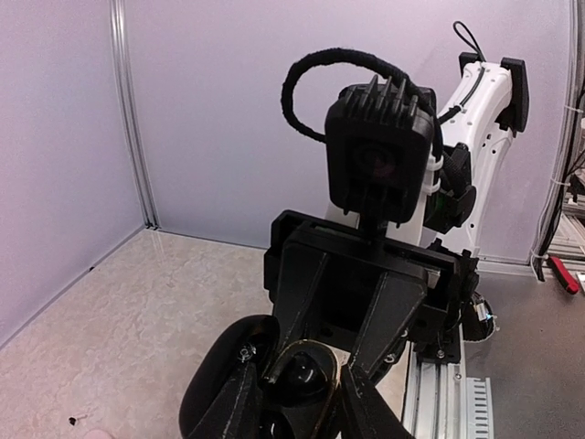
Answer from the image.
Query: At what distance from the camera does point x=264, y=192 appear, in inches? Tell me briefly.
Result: From where the picture was taken, point x=264, y=192 is about 29.4 in away.
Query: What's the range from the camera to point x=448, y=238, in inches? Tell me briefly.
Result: Point x=448, y=238 sits 16.6 in from the camera.
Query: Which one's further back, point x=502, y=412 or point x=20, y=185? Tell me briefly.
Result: In this photo, of point x=502, y=412 and point x=20, y=185, the more distant one is point x=20, y=185.
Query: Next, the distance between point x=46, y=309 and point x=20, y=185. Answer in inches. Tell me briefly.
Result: In the real scene, point x=46, y=309 and point x=20, y=185 are separated by 10.6 in, point to point.
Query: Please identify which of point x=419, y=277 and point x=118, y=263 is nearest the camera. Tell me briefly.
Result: Between point x=419, y=277 and point x=118, y=263, the one that comes first in depth is point x=419, y=277.
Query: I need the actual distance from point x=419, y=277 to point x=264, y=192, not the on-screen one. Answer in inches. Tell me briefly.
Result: The distance separating point x=419, y=277 and point x=264, y=192 is roughly 24.9 in.
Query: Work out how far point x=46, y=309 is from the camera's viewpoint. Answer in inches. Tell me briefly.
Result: The z-distance from the camera to point x=46, y=309 is 21.0 in.
